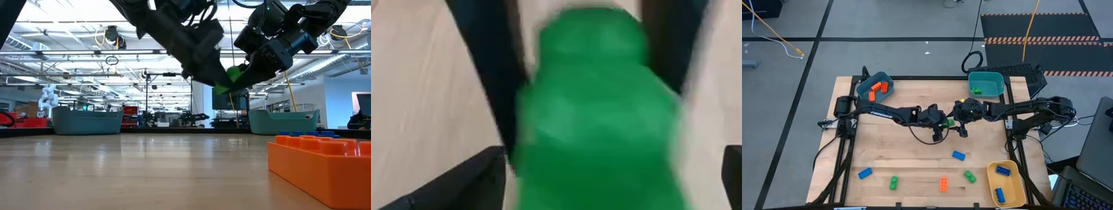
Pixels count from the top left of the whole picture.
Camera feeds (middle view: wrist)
What's the z-distance of the spot at pixel x=551, y=128 from the camera? I need it in centimeters.
About 6.7 cm.

Which sits closer to the camera, the spot at pixel x=431, y=43 or the spot at pixel x=548, y=54, in this frame?
The spot at pixel x=548, y=54.

What's the distance from my viewpoint to the spot at pixel x=694, y=197? I need it in centimeters.
About 20.5 cm.

distance from camera to the spot at pixel x=588, y=22? I need it in centimeters.
About 8.7 cm.

From the camera's point of view, is the spot at pixel x=503, y=119 or the spot at pixel x=699, y=110 farther away?
The spot at pixel x=699, y=110.

